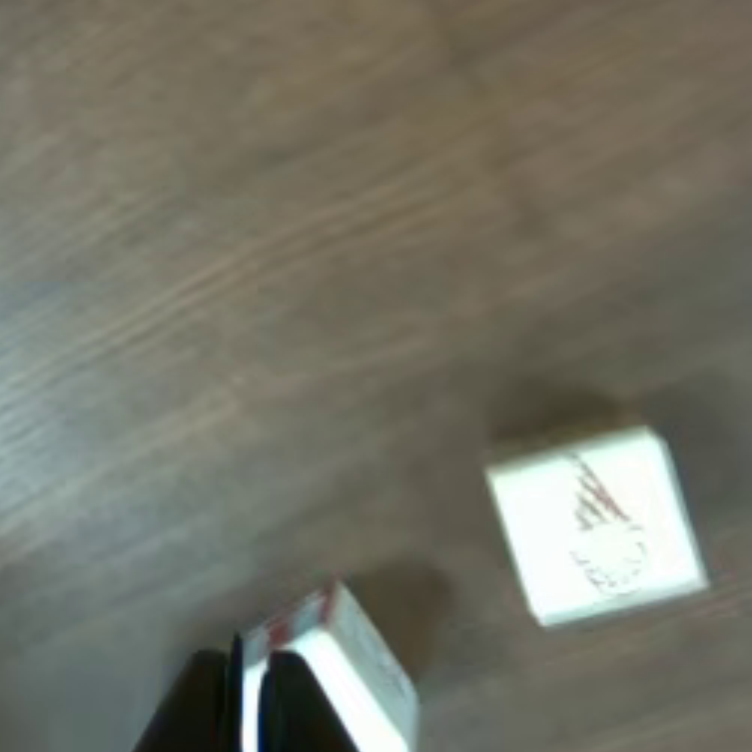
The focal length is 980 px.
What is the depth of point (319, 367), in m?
0.211
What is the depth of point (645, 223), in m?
0.195
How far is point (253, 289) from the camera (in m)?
0.213
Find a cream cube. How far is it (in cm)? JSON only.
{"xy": [588, 495], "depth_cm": 17.4}
